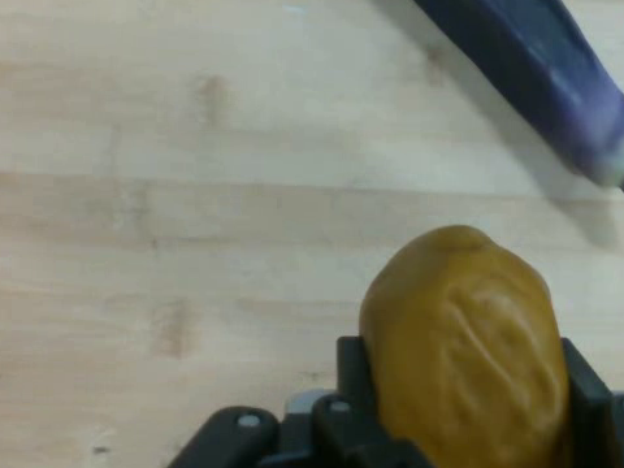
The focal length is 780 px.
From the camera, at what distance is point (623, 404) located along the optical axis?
0.442 feet

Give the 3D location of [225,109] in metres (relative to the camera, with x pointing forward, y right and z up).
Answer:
(0.328, -0.036, 0.052)

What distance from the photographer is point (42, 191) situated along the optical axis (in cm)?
31.2

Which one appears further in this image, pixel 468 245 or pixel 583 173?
pixel 583 173

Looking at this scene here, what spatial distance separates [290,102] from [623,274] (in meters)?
0.156

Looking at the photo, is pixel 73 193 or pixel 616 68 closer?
pixel 73 193

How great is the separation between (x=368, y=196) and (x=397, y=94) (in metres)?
0.049

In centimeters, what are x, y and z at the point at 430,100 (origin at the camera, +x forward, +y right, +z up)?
(33.8, 5.1, 5.7)

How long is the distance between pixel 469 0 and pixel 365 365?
20.0 centimetres

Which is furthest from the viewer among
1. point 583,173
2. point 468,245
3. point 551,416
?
point 583,173

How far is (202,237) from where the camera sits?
313 millimetres

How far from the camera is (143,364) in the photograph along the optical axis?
0.298 meters

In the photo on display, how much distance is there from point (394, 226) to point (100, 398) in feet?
0.432

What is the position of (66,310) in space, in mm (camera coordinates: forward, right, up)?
(301, -93, -29)

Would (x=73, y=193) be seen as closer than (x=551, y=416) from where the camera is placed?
No

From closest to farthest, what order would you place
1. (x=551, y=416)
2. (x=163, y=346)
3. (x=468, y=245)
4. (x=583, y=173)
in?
1. (x=551, y=416)
2. (x=468, y=245)
3. (x=163, y=346)
4. (x=583, y=173)

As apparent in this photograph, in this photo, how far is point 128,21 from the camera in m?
0.335

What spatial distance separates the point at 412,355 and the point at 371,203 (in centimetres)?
17.7

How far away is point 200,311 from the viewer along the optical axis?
305 mm

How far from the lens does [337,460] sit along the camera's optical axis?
0.122m

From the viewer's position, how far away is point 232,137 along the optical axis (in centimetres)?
32.5

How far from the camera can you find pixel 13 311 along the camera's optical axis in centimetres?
29.9

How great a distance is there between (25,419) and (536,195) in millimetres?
219
